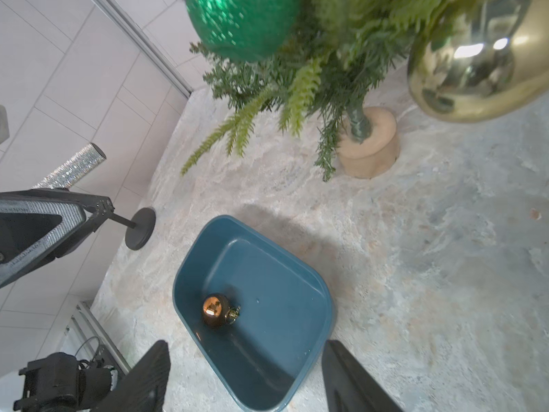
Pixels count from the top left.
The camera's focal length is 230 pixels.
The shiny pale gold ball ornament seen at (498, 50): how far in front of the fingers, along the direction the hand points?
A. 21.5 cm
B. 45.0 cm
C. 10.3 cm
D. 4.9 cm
D
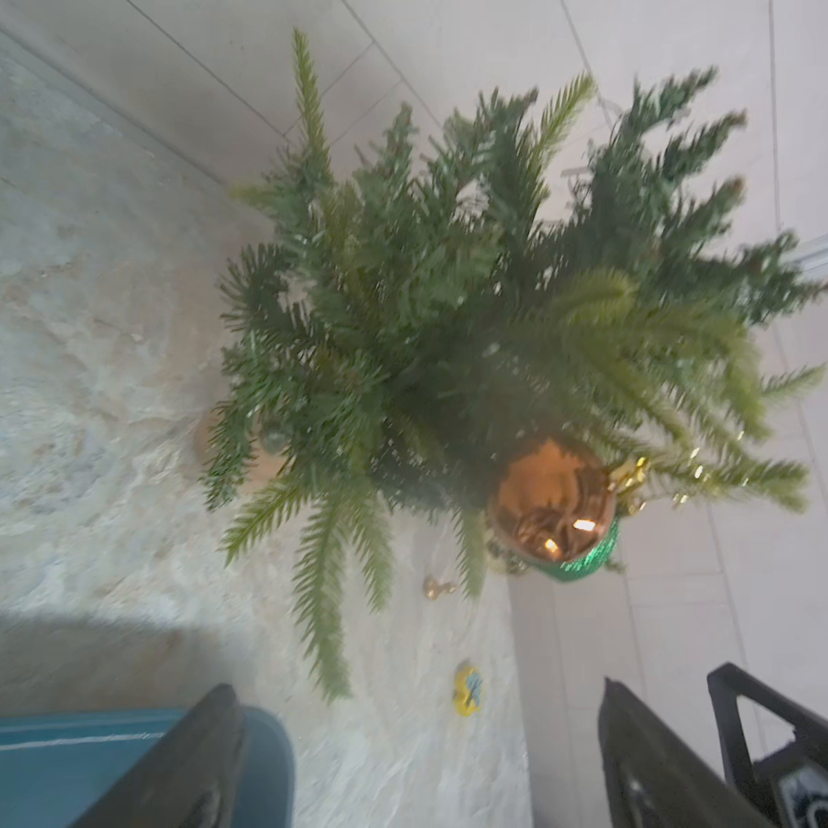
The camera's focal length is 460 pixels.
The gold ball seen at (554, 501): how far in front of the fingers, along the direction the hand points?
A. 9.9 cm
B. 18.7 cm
A
